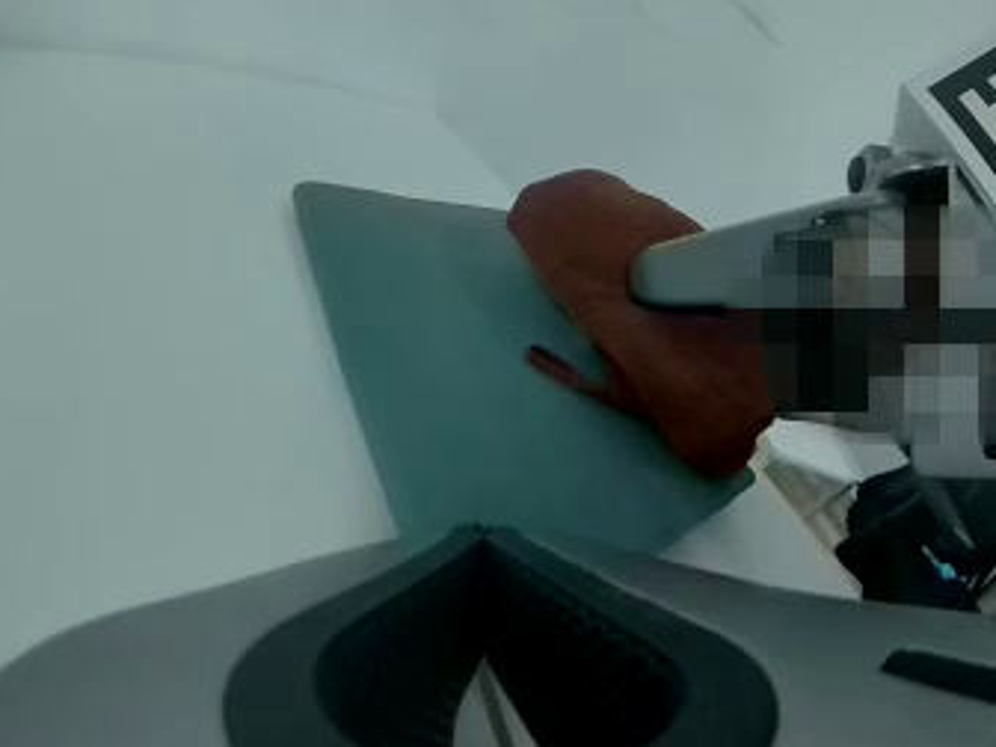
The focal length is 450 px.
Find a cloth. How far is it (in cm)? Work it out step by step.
Position in the image: (615, 291)
Opposite edges: (508, 227), (766, 391)
Size in pixels = √((766 − 508)² + (391 − 227)²) = 306 px
Actual size ≈ 13.9 cm
Depth = focal length × actual size / size in pixels = 450 × 13.9 / 306 = 20.4 cm
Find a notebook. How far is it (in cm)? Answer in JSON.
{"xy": [440, 383], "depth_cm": 17.1}
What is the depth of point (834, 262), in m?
0.138
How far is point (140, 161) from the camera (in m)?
0.211
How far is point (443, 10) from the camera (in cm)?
42.0
